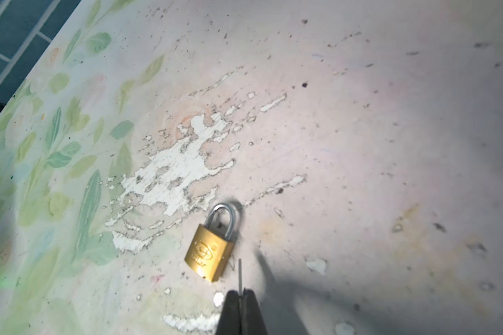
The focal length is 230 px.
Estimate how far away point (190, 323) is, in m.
0.12
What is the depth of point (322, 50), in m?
0.13
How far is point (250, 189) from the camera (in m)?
0.12
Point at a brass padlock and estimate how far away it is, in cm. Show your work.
Position in the image: (210, 248)
Edge pixels: (195, 232), (232, 248)
Size in pixels = sqrt((232 - 195)^2 + (248 - 232)^2) = 40 px
Real size ≈ 2.0 cm
Depth = focal length * real size / size in pixels = 230 * 2.0 / 40 = 11.5 cm
